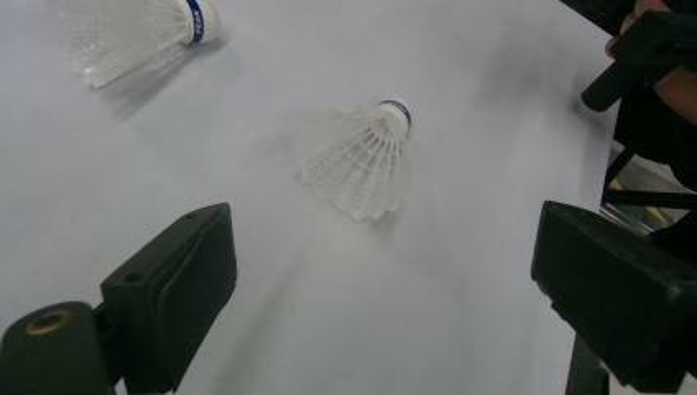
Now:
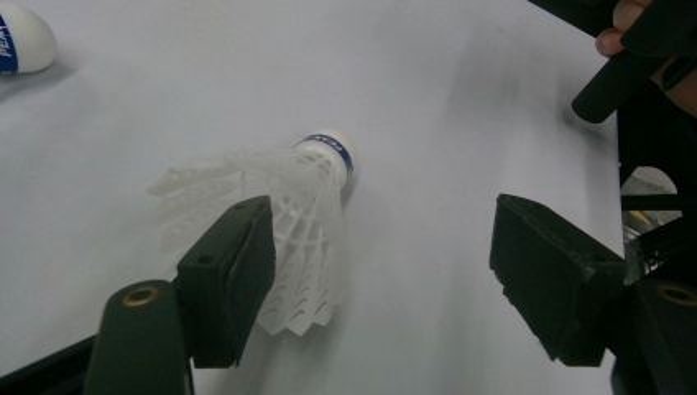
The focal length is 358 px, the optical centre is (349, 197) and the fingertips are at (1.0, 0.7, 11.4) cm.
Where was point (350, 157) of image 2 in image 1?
[411, 117]
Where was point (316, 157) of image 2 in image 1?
[391, 115]
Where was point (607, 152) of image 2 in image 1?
[603, 138]
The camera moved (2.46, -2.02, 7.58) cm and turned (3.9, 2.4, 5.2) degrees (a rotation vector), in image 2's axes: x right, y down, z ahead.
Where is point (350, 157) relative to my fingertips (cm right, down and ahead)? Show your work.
In image 1: (411, 117)
Lens distortion: small
Corrected for the turn = (411, 117) rotated by (-3.9, -2.4, -5.2) degrees = (389, 138)
Shift in x = 389 - 350 = 39 px
Pixels from centre = 389 - 349 = 40 px
Depth = (focal length * move right - pixels from centre * move ahead) / shift = (358 * 2.46 - 40 * 7.58) / 39 = (880.68 - 303.2) / 39 = 577.48 / 39 = 14.8 cm
Right of the camera = (x - centre x) * depth / focal length = (350 - 349) * 14.8 / 358 = 0.0 cm
Down from the camera = (y - centre y) * depth / focal length = (157 - 197) * 14.8 / 358 = -1.7 cm
From the fingertips = (right, down, depth) - fingertips = (0.0, -1.7, 14.8) - (1.0, 0.7, 11.4) = (-1.0, -2.4, 3.4) cm
If I closed now, would that point be between the fingertips? no
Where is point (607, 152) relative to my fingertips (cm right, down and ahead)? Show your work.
In image 1: (603, 138)
Lens distortion: small
Corrected for the turn = (603, 138) rotated by (-3.9, -2.4, -5.2) degrees = (574, 143)
Shift in x = 574 - 607 = -33 px
Pixels from centre = 574 - 349 = 225 px
Depth = (focal length * move right - pixels from centre * move ahead) / shift = (358 * 2.46 - 225 * 7.58) / (-33) = (880.68 - 1705.5) / (-33) = -824.82 / (-33) = 25.0 cm
Right of the camera ≈ 18.2 cm
Down from the camera ≈ -3.2 cm
From the fingertips = (right, down, depth) - fingertips = (18.2, -3.2, 25.0) - (1.0, 0.7, 11.4) = (17.2, -3.9, 13.6) cm
If I closed now, would that point be between the fingertips? no
